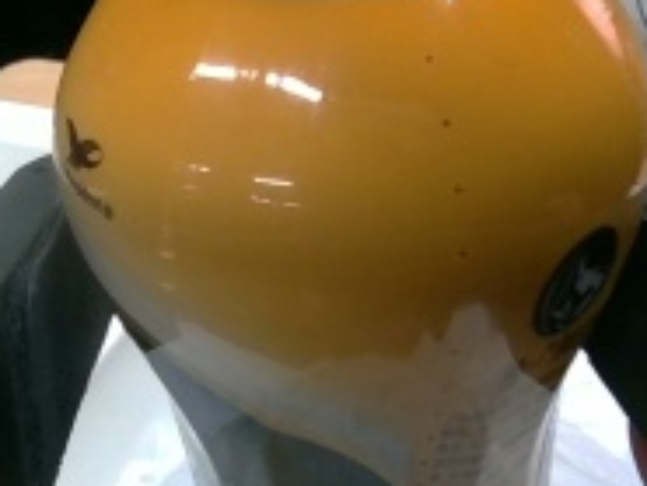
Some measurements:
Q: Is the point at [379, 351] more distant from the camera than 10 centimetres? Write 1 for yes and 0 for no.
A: 0
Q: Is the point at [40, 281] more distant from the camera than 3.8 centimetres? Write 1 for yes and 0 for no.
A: 1
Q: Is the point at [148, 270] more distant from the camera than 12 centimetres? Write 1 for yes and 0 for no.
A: 0
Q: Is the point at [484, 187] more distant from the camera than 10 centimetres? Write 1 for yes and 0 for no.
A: 0
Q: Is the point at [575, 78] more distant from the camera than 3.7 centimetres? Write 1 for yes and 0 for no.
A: 1
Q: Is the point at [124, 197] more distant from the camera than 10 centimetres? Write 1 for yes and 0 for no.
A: 0
